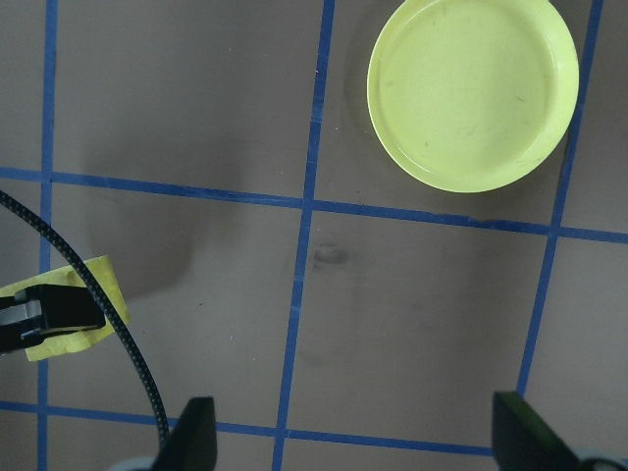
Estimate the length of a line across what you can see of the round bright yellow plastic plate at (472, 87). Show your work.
Actual size ≈ 18.2 cm
Edge pixels: (368, 96), (576, 96)
Size in the image = 576 − 368 = 208 px
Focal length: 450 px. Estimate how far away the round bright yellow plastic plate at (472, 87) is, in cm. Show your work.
Depth = focal length × actual size ÷ size in the image = 450 × 18.2 ÷ 208 = 39.4 cm
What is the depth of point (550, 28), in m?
0.388
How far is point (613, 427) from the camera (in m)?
0.470
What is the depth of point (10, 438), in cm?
46.6
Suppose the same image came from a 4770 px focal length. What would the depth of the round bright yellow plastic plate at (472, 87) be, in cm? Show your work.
Depth = focal length × actual size ÷ size in the image = 4770 × 18.2 ÷ 208 = 417.4 cm
